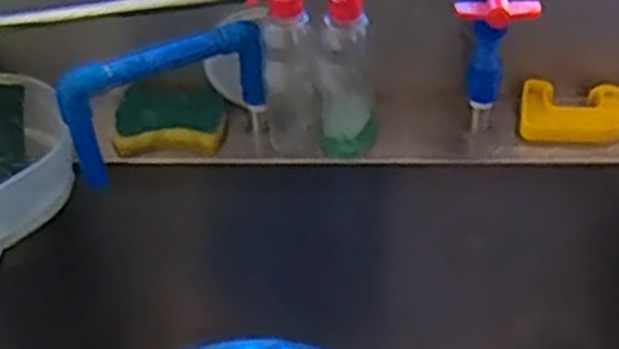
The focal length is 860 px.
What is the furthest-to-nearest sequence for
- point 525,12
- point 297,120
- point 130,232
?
point 130,232 > point 297,120 > point 525,12

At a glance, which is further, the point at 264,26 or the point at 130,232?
the point at 130,232

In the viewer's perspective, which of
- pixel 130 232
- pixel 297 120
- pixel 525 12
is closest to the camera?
pixel 525 12

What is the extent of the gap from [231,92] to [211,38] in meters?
0.10

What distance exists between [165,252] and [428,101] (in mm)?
545

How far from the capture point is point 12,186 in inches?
27.04

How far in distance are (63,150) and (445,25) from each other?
35.7 centimetres

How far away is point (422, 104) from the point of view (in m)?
0.80

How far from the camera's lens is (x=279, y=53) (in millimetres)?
715

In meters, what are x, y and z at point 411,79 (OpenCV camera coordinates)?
(0.094, -0.088, 0.793)

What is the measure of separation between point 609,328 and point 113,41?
68.1 cm

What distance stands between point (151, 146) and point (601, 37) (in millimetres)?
441

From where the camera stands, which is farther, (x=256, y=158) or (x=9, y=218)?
(x=256, y=158)

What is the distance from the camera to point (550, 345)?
1.10 m

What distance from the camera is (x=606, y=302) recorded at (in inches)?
41.34

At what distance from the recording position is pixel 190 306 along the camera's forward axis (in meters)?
1.23

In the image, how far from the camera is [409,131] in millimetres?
799

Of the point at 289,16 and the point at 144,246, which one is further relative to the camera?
the point at 144,246

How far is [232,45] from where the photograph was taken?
2.366 ft

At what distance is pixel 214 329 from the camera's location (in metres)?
1.23

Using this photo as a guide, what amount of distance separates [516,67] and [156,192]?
561 mm

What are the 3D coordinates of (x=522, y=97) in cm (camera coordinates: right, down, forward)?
(19.8, -7.1, 79.8)

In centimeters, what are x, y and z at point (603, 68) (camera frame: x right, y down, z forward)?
(28.5, -10.2, 83.1)
